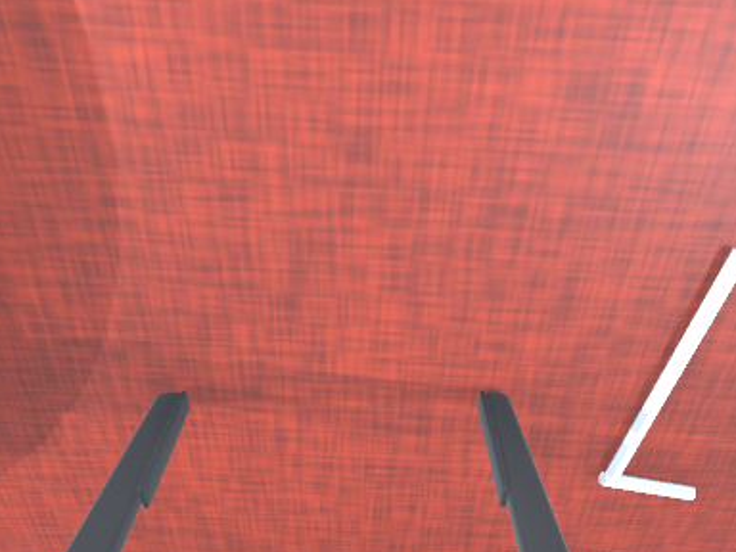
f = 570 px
Query: What depth would a depth sensor at the camera report for the spot at (71, 20) in cm? Round it.
Result: 10
Query: How far is the hex key at (667, 384) from where the picture was taken in cm? Round it.
Result: 13
Query: Is it the spot at (692, 280) or the spot at (190, 482) that's farther from the camera?
Result: spot at (190, 482)
